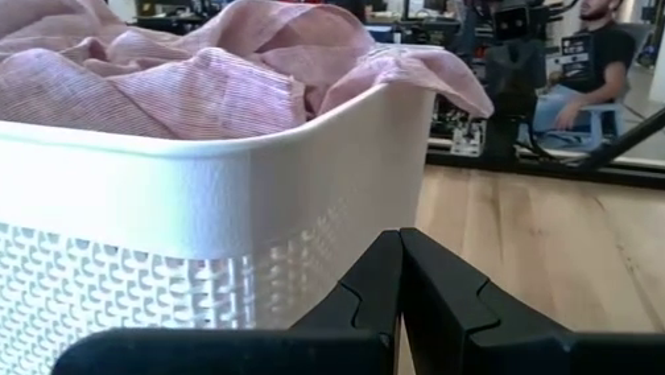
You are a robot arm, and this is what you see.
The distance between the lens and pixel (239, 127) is 0.16 meters.
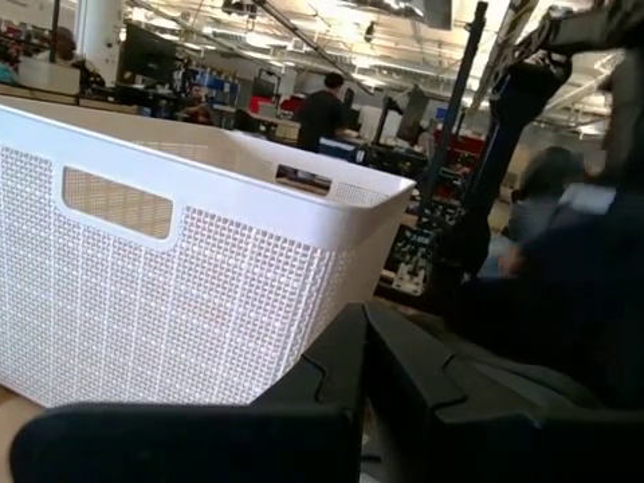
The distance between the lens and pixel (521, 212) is 0.41 meters.
